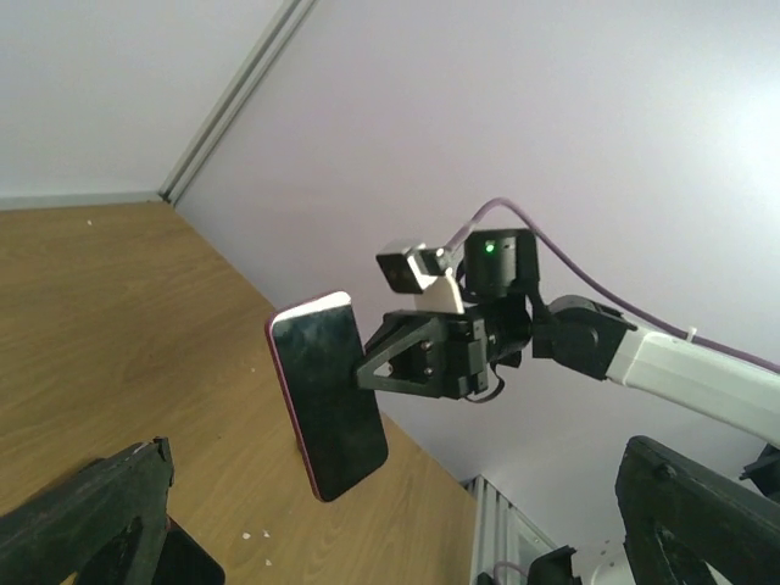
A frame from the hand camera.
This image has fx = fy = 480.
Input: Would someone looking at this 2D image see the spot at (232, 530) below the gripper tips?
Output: Yes.
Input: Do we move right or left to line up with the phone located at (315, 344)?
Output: Left.
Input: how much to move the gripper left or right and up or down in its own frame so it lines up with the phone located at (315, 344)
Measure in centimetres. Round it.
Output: Left 5 cm and down 10 cm.
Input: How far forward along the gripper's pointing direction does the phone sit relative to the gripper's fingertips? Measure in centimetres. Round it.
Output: 21 cm.
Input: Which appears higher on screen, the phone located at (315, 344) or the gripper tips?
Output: The phone located at (315, 344).
